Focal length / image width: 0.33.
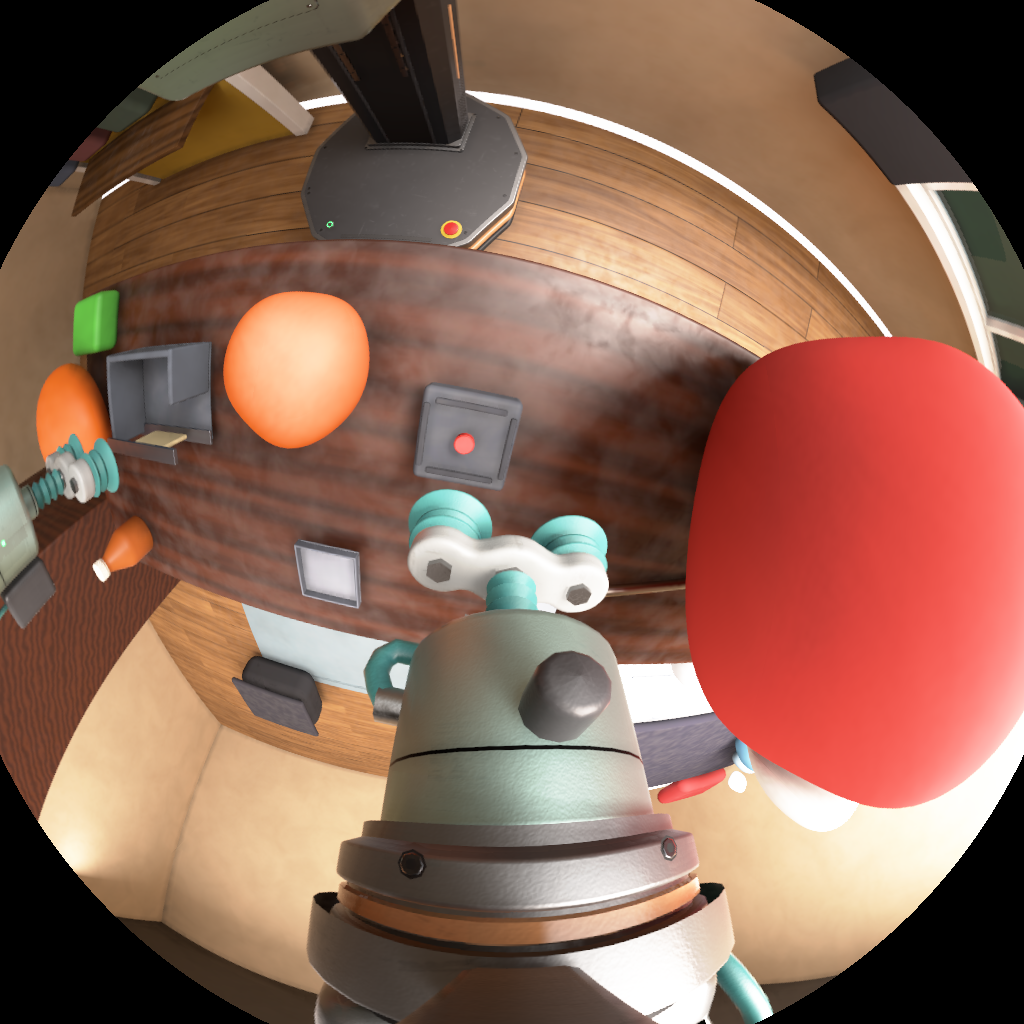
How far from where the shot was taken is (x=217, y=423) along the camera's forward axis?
0.297m

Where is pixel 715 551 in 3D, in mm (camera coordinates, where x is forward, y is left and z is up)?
(180, -123, -24)

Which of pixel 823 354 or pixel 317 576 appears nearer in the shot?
pixel 823 354

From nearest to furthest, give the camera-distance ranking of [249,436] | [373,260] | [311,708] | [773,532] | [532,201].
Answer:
[773,532]
[373,260]
[249,436]
[532,201]
[311,708]

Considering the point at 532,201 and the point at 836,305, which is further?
the point at 836,305

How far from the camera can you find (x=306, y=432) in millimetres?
206

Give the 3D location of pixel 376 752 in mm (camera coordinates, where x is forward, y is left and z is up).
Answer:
(2248, 1154, -2049)

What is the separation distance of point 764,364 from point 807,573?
0.159 meters

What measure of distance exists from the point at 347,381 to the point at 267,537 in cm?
29.8

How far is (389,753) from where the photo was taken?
2.247 m

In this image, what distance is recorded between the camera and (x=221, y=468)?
324 mm

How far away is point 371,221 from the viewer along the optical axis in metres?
0.540

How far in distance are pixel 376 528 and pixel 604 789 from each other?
0.382 meters

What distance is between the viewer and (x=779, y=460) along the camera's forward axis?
13.7cm

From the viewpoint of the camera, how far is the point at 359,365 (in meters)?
0.214

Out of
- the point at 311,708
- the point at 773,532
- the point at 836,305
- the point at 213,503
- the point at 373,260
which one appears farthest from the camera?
the point at 311,708

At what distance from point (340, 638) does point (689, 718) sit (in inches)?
63.89

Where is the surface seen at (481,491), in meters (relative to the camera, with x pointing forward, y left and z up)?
(0.364, 0.033, 0.022)

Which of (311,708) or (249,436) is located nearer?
(249,436)

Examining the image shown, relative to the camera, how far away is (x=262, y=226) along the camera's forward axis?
25.12 inches

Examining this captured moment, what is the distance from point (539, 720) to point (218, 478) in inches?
19.23

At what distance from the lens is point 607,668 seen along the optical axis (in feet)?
0.202

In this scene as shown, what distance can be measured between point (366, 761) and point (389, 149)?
3.876m
